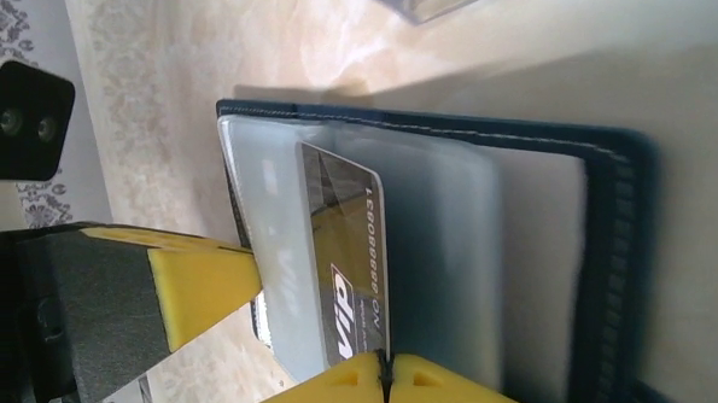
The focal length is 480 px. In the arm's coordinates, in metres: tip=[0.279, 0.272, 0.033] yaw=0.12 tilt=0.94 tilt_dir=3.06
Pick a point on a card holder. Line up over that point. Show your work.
Card holder: at (583, 383)
Where the gripper would land: (440, 356)
Gap right in the picture ≈ 0.028 m
Gap up in the picture ≈ 0.007 m, after correcting for the viewing angle (in raw pixels, the point is below the landing spot)
Picture right, in the arm's axes = (cos(yaw), sin(yaw)) = (cos(0.12), sin(0.12)) = (0.993, 0.120)
Picture up, in the arm's axes = (-sin(yaw), cos(yaw)) = (-0.120, 0.993)
Move = gap right × picture right + gap up × picture up = 0.028 × (0.993, 0.120) + 0.007 × (-0.120, 0.993) = (0.027, 0.010) m
Goal = tip + move = (0.279, 0.272) + (0.027, 0.010) = (0.306, 0.282) m
Distance to move = √(0.027² + 0.010²) = 0.029 m
Lined up before moving (within 0.02 m)? 0.029 ≥ 0.02, so no
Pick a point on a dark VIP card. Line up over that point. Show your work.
Dark VIP card: at (344, 191)
Where the gripper would land: (440, 356)
Gap right in the picture ≈ -0.026 m
Gap up in the picture ≈ 0.031 m
Picture right, in the arm's axes = (cos(yaw), sin(yaw)) = (cos(0.12), sin(0.12)) = (0.993, 0.120)
Picture up, in the arm's axes = (-sin(yaw), cos(yaw)) = (-0.120, 0.993)
Move = gap right × picture right + gap up × picture up = -0.026 × (0.993, 0.120) + 0.031 × (-0.120, 0.993) = (-0.030, 0.028) m
Goal = tip + move = (0.279, 0.272) + (-0.030, 0.028) = (0.249, 0.300) m
Distance to move = √((-0.030)² + 0.028²) = 0.041 m
Lined up before moving (within 0.02 m)? 0.041 ≥ 0.02, so no
